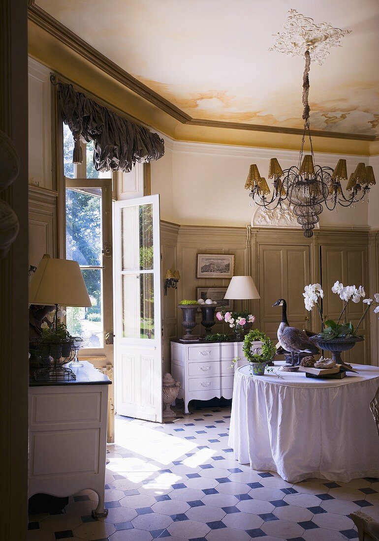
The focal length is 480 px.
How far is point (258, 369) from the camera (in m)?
4.293
